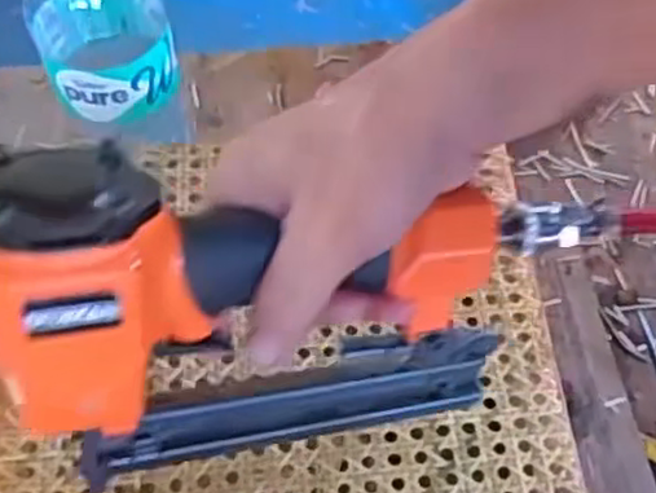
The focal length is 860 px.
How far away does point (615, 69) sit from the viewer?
0.331m

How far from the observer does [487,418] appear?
0.461 m

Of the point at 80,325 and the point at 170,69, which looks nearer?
the point at 80,325

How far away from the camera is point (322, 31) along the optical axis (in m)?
1.881

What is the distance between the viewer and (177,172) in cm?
54.0

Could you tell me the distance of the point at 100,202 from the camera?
30.5cm

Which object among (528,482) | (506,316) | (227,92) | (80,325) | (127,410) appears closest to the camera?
(80,325)

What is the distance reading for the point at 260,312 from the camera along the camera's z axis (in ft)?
1.094

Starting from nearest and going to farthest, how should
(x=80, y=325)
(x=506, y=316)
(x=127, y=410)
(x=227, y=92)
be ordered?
1. (x=80, y=325)
2. (x=127, y=410)
3. (x=506, y=316)
4. (x=227, y=92)

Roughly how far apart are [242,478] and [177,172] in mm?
193

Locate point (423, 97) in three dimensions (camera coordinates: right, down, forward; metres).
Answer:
(0.035, -0.053, 0.309)

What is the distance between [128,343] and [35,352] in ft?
0.101

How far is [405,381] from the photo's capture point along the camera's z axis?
1.360 feet

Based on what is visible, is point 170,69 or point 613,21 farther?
point 170,69

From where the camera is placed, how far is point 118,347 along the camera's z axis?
12.55 inches

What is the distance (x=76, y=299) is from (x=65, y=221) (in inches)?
1.06

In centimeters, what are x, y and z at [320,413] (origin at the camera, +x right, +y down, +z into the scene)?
(-0.3, 7.8, 40.5)

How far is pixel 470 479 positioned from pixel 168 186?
0.816 ft

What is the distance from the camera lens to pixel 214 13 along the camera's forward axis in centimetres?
182.5

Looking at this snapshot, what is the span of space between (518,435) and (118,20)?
357 mm

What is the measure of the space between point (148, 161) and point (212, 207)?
220 mm

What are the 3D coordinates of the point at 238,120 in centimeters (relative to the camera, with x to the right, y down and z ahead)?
(-7.5, -10.8, 75.9)
